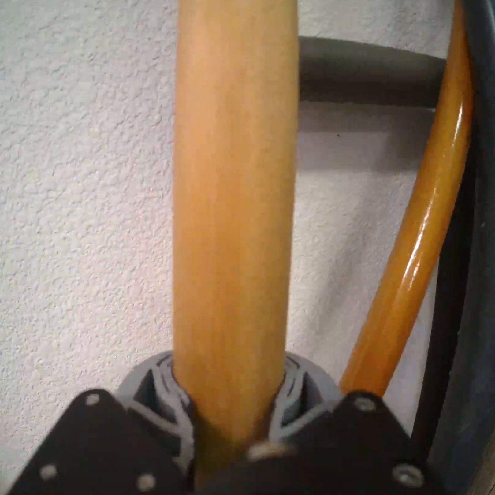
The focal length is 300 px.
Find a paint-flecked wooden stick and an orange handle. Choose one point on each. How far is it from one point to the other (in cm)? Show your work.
Paint-flecked wooden stick: at (237, 60), depth ≈ 7.1 cm
Orange handle: at (397, 300), depth ≈ 13.6 cm
Difference across the image ≈ 10.5 cm
Depth difference = 13.6 − 7.1 = 6.5 cm
Distance = √(difference across the image² + depth difference²) = √(10.5² + 6.5²) = 12.3 cm
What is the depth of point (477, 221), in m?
0.134
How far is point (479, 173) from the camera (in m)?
0.131
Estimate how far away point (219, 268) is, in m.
0.077
